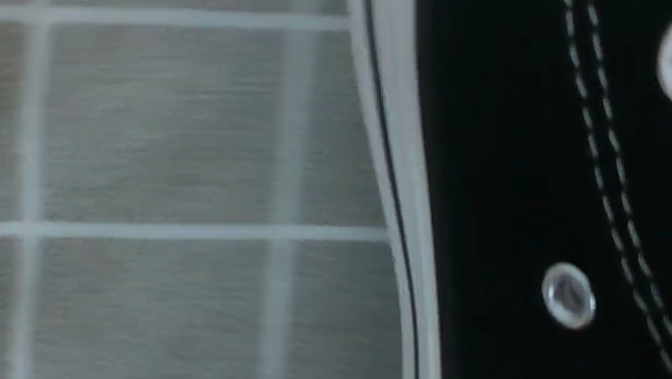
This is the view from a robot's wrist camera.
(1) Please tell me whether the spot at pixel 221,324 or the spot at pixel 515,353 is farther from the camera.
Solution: The spot at pixel 221,324
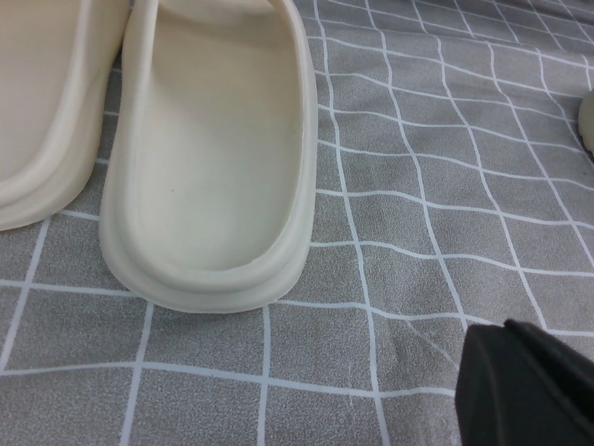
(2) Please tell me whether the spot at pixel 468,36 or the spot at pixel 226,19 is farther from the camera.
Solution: The spot at pixel 468,36
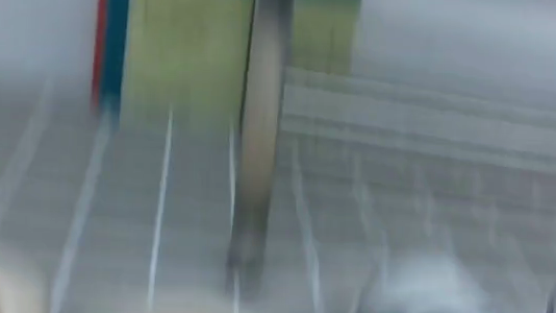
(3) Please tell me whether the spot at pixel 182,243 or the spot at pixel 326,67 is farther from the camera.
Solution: The spot at pixel 326,67
